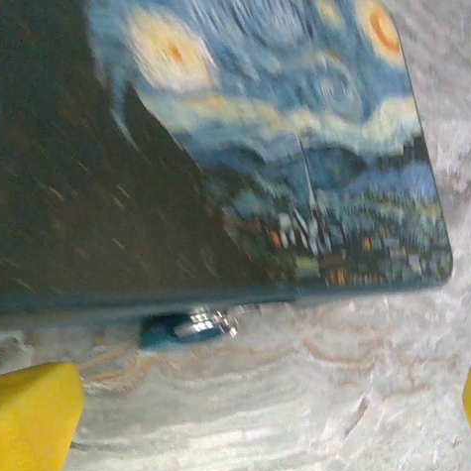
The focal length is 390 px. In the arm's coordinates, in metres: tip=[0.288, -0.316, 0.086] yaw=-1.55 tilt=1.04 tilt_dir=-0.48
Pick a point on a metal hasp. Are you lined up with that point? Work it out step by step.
Metal hasp: pixel (189, 327)
Where the gripper would land if it went straight down: (149, 388)
Offset right in the picture ≈ -0.005 m (measured parallel to the ground, though from here the point appears right of the landing spot)
Offset up in the picture ≈ 0.016 m
Picture right, in the arm's axes = (cos(yaw), sin(yaw)) = (cos(-1.55), sin(-1.55)) = (0.021, -1.000)
Picture up, in the arm's axes = (-sin(yaw), cos(yaw)) = (1.000, 0.021)
Move = offset right · picture right + offset up · picture up = -0.005 · (0.021, -1.000) + 0.016 · (1.000, 0.021) = (0.016, 0.005) m
Target = tip + move = (0.288, -0.316) + (0.016, 0.005) = (0.304, -0.311) m
Distance to move = √(0.016² + 0.005²) = 0.017 m
Lined up (within 0.02 m)? 0.017 < 0.02, so yes
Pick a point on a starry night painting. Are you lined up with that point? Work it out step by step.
Starry night painting: pixel (139, 144)
Where the gripper would land if it went straight down: (149, 388)
Offset right in the picture ≈ -0.041 m
Offset up in the picture ≈ 0.045 m
Picture right, in the arm's axes = (cos(yaw), sin(yaw)) = (cos(-1.55), sin(-1.55)) = (0.021, -1.000)
Picture up, in the arm's axes = (-sin(yaw), cos(yaw)) = (1.000, 0.021)
Move = offset right · picture right + offset up · picture up = -0.041 · (0.021, -1.000) + 0.045 · (1.000, 0.021) = (0.044, 0.042) m
Target = tip + move = (0.288, -0.316) + (0.044, 0.042) = (0.332, -0.274) m
Distance to move = √(0.044² + 0.042²) = 0.061 m
Lined up (within 0.02 m)? 0.061 ≥ 0.02, so no
